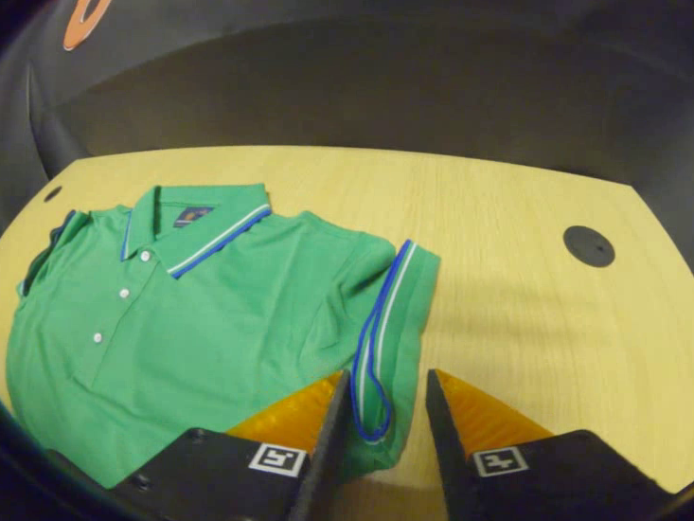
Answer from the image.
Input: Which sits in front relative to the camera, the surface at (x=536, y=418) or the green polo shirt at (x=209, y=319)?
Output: the surface at (x=536, y=418)
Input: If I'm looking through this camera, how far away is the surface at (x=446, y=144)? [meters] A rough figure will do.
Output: approximately 0.31 m
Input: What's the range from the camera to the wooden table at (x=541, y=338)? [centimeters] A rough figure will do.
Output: approximately 16 cm
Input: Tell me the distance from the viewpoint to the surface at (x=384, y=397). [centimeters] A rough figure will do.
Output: approximately 14 cm
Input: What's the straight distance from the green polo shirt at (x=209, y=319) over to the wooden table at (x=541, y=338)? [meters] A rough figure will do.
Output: approximately 0.22 m
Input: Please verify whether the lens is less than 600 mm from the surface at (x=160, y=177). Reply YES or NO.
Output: YES
